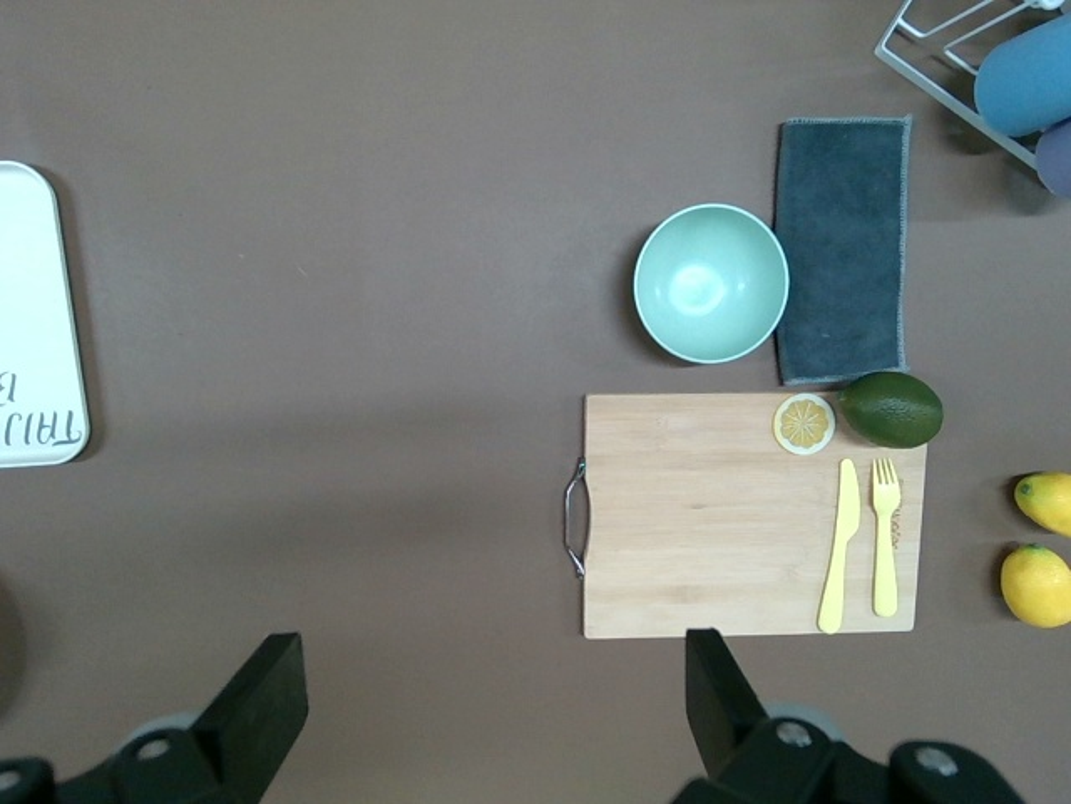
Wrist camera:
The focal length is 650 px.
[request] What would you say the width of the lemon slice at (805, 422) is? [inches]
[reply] 2.3 inches
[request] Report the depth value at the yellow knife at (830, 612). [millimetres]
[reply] 629 millimetres
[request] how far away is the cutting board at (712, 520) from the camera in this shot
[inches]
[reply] 24.2 inches
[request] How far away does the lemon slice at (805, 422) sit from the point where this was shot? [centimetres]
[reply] 60.6 centimetres
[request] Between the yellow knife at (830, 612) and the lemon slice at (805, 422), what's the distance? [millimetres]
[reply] 191 millimetres
